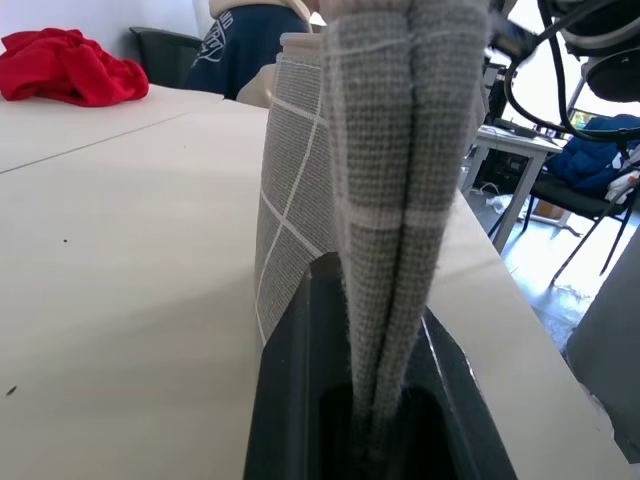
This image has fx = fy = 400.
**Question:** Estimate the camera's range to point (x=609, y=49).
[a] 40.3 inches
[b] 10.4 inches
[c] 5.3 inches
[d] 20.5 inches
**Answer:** [b] 10.4 inches

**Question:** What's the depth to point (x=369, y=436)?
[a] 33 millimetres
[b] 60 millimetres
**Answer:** [b] 60 millimetres

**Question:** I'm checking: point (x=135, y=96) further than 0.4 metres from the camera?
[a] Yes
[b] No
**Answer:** [a] Yes

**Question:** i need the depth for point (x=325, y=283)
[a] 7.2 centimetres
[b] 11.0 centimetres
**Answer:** [a] 7.2 centimetres

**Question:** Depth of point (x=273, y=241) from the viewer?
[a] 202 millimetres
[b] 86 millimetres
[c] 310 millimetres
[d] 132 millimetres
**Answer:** [d] 132 millimetres

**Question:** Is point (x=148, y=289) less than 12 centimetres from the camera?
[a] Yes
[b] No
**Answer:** [b] No

